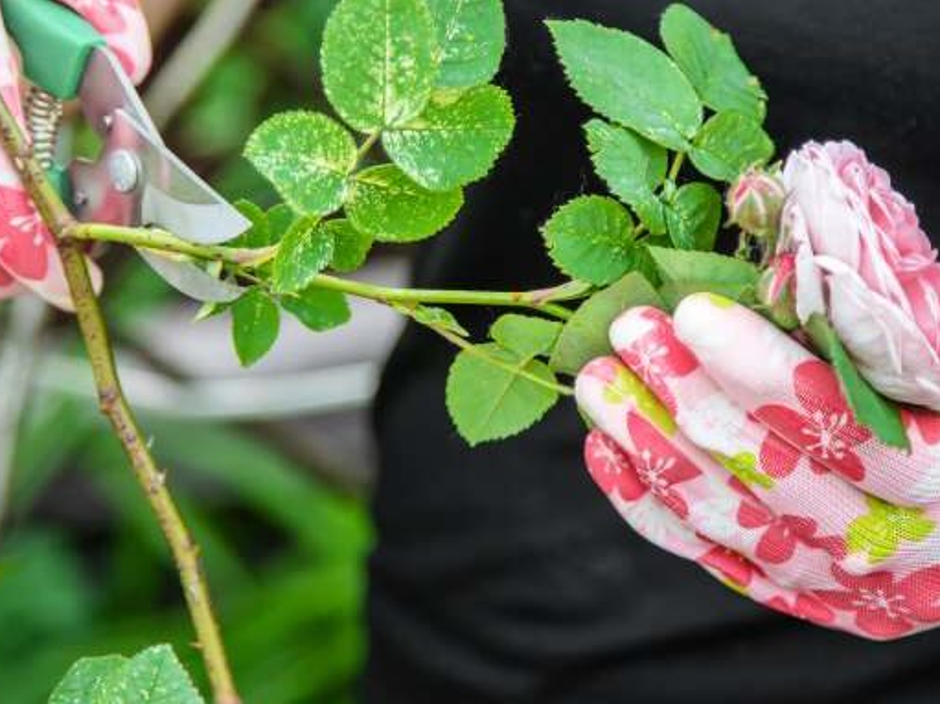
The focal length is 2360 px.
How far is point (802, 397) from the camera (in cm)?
69.7
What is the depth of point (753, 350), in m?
0.679
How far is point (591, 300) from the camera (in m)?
0.691
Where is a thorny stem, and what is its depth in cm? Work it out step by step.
Position in the image: (333, 282)
Opposite edges: (68, 230), (569, 311)
Span in pixels = √((569 − 68)² + (311 − 230)²) = 508 px
Physical span ≈ 14.1 cm
Depth = focal length × physical span / span in pixels = 2360 × 14.1 / 508 = 65.5 cm
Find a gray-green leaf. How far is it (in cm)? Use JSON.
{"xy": [379, 54], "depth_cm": 61.9}
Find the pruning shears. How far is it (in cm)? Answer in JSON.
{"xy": [122, 135], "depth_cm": 75.6}
